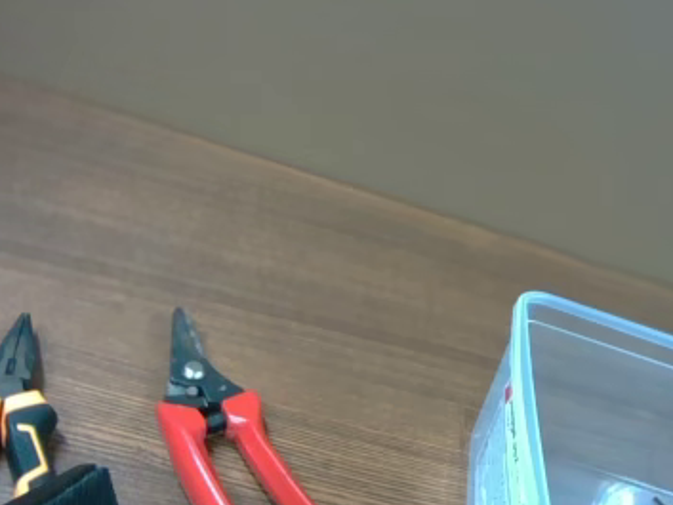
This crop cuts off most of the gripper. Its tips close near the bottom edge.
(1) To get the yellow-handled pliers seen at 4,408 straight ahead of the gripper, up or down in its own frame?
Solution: Down
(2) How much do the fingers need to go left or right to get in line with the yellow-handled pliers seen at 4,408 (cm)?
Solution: Left 17.4 cm
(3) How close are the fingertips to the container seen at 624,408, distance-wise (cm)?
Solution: 28.3 cm
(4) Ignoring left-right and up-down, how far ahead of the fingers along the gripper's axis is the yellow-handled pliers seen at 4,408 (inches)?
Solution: 5.4 in
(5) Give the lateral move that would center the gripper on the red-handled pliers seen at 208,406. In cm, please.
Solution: Left 10.3 cm
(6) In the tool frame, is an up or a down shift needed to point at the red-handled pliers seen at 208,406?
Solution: Down
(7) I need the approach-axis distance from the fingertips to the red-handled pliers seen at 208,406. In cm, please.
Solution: 17.7 cm
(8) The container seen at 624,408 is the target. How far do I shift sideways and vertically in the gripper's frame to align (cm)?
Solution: Right 11.8 cm, then down 14.9 cm
